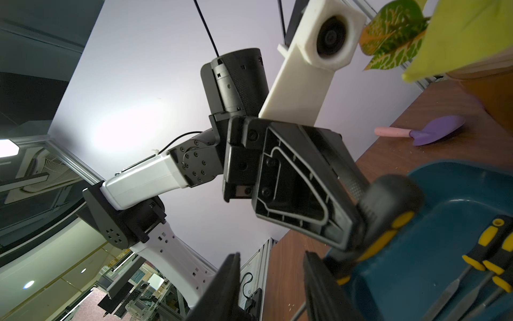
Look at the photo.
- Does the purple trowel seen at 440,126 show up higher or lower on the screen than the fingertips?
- higher
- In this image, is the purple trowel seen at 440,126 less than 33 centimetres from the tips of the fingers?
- no
